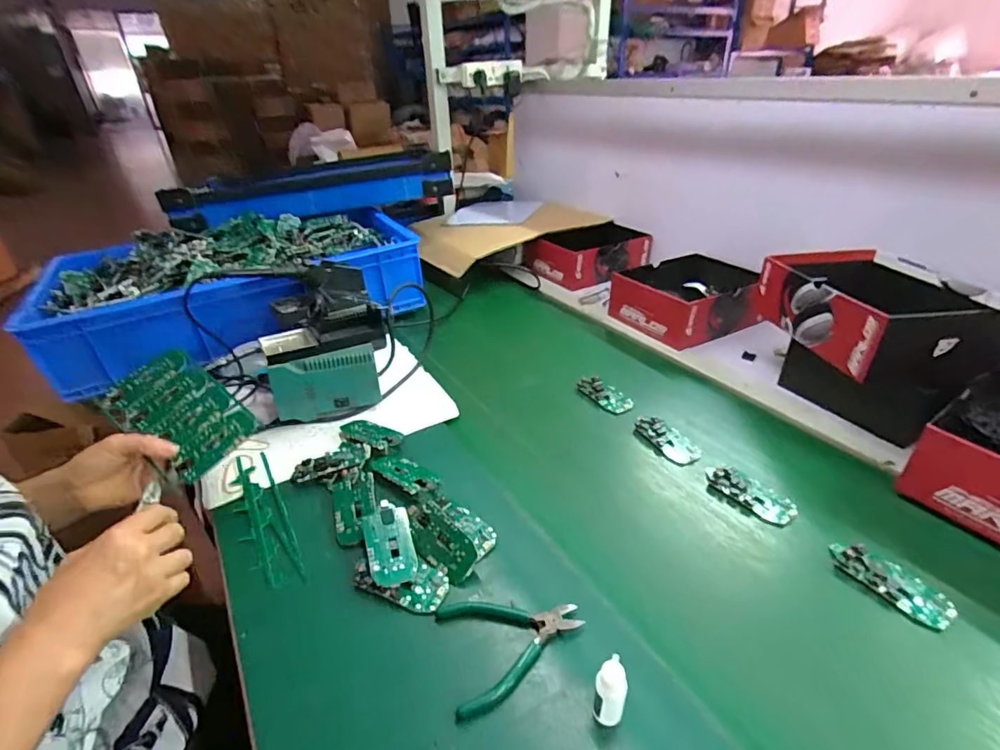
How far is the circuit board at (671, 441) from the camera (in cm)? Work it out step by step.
Edge pixels: (637, 418), (695, 462)
Actual span across the view ~ 9.7 cm
Apparent span = sqrt((695 - 637)**2 + (462 - 418)**2) = 73 px
Focal length ~ 490 px
Depth = focal length * actual span / apparent span = 490 * 9.7 / 73 = 65.1 cm
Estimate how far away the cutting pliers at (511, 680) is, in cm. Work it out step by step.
Edge pixels: (436, 621), (584, 621)
Actual span across the view ~ 12.8 cm
Apparent span = 584 - 436 = 148 px
Depth = focal length * actual span / apparent span = 490 * 12.8 / 148 = 42.4 cm
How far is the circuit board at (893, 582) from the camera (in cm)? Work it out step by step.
Edge pixels: (830, 544), (951, 624)
Actual span across the view ~ 13.7 cm
Apparent span = sqrt((951 - 830)**2 + (624 - 544)**2) = 145 px
Depth = focal length * actual span / apparent span = 490 * 13.7 / 145 = 46.3 cm
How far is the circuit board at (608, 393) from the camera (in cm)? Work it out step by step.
Edge pixels: (579, 379), (629, 411)
Actual span across the view ~ 9.0 cm
Apparent span = sqrt((629 - 579)**2 + (411 - 379)**2) = 59 px
Depth = focal length * actual span / apparent span = 490 * 9.0 / 59 = 74.7 cm
